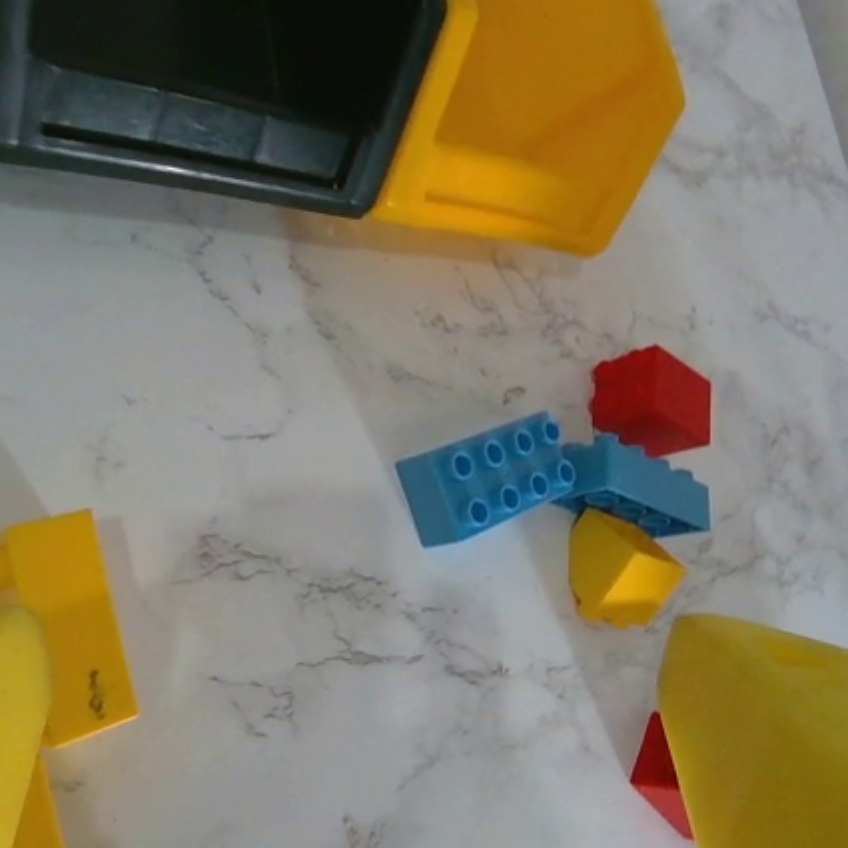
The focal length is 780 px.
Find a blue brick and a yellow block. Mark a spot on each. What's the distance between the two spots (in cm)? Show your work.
Blue brick: at (475, 481), depth ≈ 26.3 cm
Yellow block: at (625, 575), depth ≈ 28.7 cm
Difference across the image ≈ 7.0 cm
Depth difference = 28.7 − 26.3 = 2.4 cm
Straight-line distance = √(difference across the image² + depth difference²) = √(7.0² + 2.4²) = 7.4 cm
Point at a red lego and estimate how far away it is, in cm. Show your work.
Position in the image: (653, 400)
Opposite edges: (593, 401), (709, 401)
Apparent size = 709 − 593 = 116 px
True size ≈ 4.9 cm
Depth = focal length × true size / apparent size = 780 × 4.9 / 116 = 32.9 cm
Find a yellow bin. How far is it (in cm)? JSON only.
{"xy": [551, 100], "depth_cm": 32.9}
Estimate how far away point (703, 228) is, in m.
0.439
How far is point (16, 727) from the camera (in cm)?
8.8
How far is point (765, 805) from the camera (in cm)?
7.2
